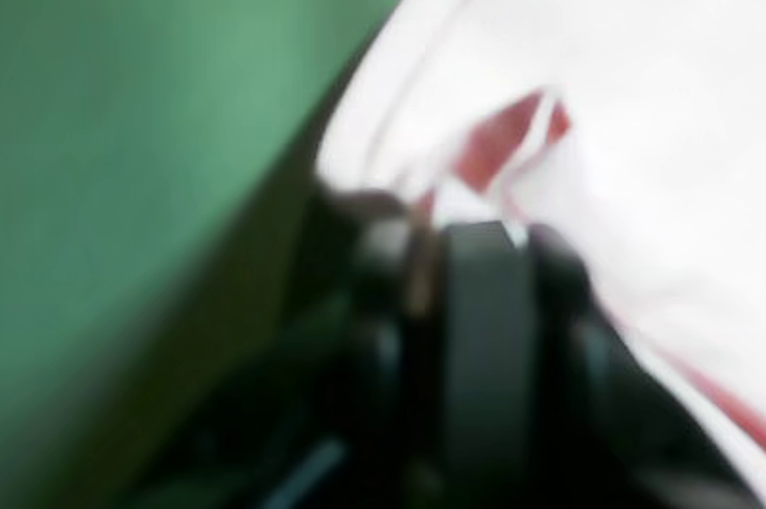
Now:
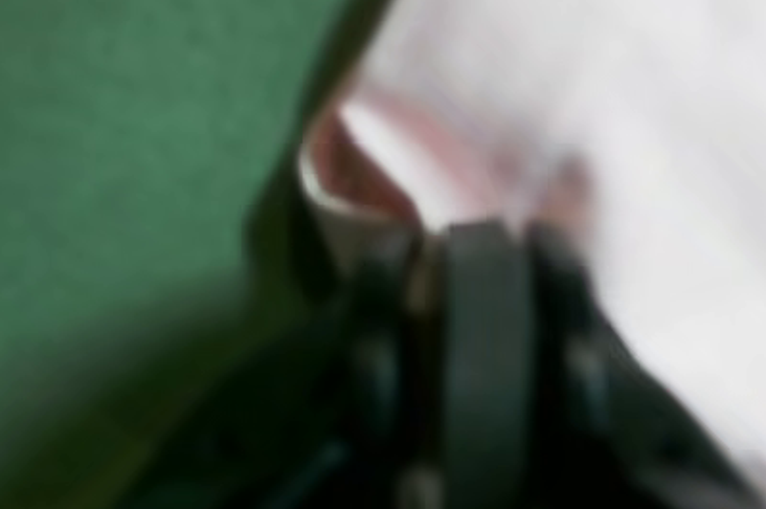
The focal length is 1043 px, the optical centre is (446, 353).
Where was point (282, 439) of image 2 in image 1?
on the gripper
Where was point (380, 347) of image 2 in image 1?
on the gripper
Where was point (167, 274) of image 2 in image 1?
out of view
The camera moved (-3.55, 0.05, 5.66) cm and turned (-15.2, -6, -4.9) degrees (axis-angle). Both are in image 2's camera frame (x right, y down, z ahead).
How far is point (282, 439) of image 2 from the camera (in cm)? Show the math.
Match in image 1: it moves with the camera, so can't triangulate
Depth by eye ≈ 8.5 cm
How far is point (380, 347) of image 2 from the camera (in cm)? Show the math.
Match in image 1: it moves with the camera, so can't triangulate
Depth by eye ≈ 9.7 cm
